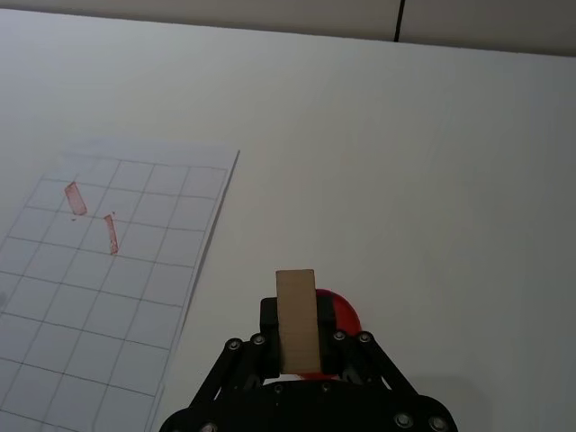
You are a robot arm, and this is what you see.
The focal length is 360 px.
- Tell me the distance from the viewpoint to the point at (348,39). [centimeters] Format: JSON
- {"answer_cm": 40}
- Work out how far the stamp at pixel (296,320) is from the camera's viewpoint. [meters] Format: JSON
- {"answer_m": 0.16}
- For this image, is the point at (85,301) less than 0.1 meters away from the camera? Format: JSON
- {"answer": false}
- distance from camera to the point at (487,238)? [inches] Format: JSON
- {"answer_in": 11}
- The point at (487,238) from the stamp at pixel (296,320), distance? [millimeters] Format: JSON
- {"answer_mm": 207}
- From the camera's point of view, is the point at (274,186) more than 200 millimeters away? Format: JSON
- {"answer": true}
